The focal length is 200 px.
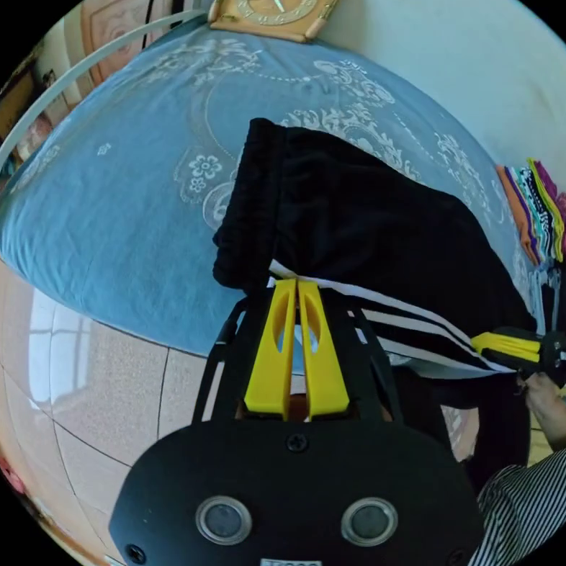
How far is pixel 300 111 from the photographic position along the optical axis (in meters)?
0.460

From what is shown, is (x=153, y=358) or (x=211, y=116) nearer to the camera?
(x=211, y=116)

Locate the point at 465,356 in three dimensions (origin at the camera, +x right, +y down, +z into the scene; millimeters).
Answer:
(469, 186, 365)

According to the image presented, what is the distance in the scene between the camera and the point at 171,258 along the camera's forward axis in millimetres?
315

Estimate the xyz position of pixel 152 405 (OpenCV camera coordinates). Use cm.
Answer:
(-82.7, 74.1, 96.5)

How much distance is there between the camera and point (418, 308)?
0.345m

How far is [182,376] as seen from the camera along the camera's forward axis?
1.075 meters

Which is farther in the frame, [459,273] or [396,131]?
[396,131]

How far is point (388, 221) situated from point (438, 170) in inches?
22.22

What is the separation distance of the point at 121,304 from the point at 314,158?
1.414ft

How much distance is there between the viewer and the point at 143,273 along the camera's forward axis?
30.3 cm

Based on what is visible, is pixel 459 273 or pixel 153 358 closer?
pixel 459 273

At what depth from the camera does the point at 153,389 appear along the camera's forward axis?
1016 millimetres

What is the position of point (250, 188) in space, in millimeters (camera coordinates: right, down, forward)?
(-53, -152, 304)

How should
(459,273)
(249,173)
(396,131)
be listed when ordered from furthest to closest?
1. (396,131)
2. (459,273)
3. (249,173)

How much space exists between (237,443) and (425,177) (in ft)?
2.620

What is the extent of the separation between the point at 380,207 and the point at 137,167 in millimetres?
504

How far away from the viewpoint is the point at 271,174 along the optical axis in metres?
0.311

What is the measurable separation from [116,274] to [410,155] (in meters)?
0.878

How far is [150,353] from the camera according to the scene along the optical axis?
3.451 feet

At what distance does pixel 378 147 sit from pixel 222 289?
599 mm

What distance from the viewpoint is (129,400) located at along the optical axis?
2.923ft

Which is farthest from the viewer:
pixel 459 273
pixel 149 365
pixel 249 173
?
pixel 149 365
